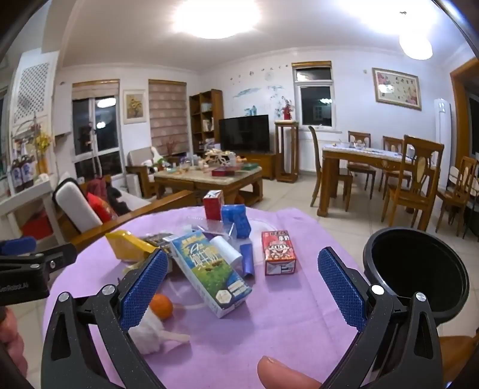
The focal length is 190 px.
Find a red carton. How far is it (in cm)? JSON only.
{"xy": [280, 257], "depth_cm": 25.2}
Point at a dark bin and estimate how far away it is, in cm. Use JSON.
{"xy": [389, 251], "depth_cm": 32.1}
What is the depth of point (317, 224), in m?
0.37
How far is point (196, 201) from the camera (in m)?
1.21
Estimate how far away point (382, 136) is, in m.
2.43
